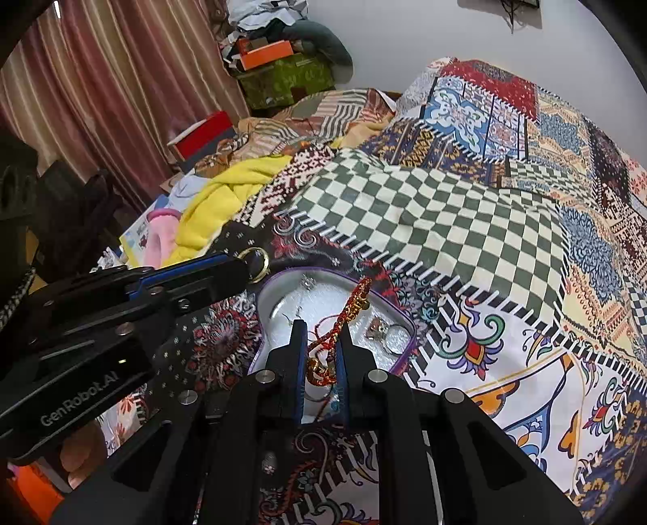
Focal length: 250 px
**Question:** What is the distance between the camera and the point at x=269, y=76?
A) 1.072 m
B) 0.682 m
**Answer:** A)

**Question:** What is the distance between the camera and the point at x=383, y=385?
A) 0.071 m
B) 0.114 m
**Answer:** A)

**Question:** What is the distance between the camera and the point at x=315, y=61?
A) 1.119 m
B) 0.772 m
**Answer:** A)

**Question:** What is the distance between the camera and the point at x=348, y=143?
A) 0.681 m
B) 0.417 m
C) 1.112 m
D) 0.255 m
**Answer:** B)

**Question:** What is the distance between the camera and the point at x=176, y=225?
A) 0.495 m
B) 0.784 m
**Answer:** A)

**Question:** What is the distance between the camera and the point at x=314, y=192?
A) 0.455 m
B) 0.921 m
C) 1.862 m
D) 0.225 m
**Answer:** D)

